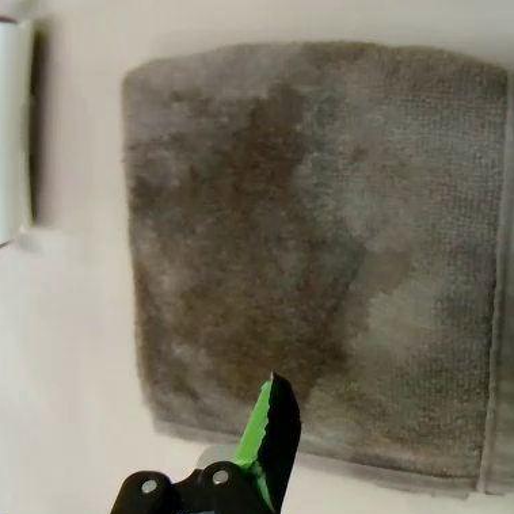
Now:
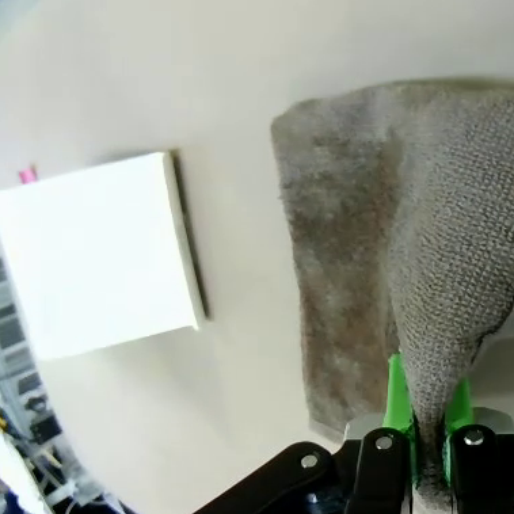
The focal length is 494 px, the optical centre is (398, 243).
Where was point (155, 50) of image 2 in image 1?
out of view
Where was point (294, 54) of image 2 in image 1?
out of view
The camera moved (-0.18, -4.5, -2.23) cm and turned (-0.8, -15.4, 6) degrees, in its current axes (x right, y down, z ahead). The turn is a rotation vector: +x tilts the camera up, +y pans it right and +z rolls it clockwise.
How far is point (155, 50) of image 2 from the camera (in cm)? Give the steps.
Same point in image 1: out of view, so can't triangulate
Depth by eye ≈ 26.5 cm
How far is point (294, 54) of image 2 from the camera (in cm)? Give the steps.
Same point in image 1: out of view, so can't triangulate
Depth by eye ≈ 21.0 cm
